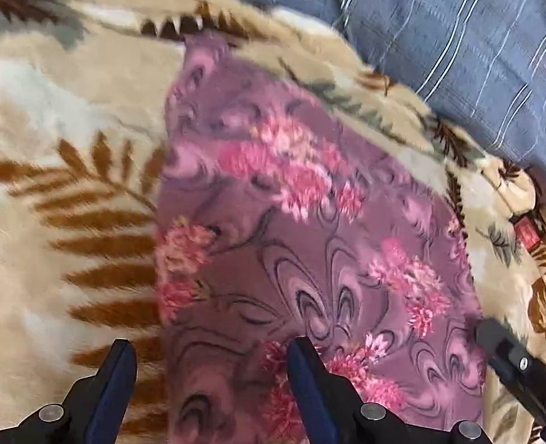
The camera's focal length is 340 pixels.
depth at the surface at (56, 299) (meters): 0.128
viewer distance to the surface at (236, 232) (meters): 0.141
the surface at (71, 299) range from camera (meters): 0.132
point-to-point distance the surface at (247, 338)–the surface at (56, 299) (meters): 0.088
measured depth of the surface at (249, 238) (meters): 0.141
